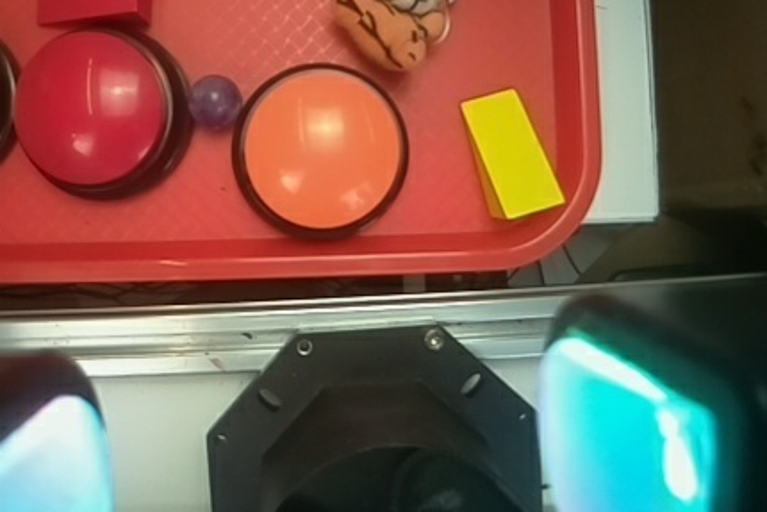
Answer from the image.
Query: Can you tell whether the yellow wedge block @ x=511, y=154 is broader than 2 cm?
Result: yes
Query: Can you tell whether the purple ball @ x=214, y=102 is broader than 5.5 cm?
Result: no
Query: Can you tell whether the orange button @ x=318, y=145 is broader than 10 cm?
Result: no
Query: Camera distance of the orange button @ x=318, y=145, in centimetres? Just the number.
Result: 27.1
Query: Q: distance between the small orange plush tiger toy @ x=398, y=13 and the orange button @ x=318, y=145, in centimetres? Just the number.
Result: 7.3
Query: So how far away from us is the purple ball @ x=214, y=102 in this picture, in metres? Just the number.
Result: 0.282
